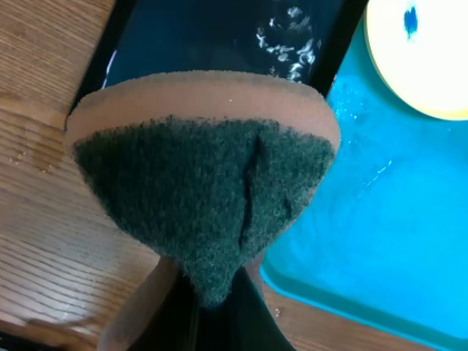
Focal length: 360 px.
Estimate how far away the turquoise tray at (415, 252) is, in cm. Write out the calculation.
Physical size ≈ 22.3 cm
Opposite edges: (381, 329), (462, 121)
Apparent size = √((462 − 381)² + (329 − 121)²) = 223 px
Distance = focal length × physical size / apparent size = 360 × 22.3 / 223 = 36.0 cm
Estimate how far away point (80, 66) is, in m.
0.313
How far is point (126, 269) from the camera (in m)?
0.334
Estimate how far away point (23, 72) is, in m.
0.308
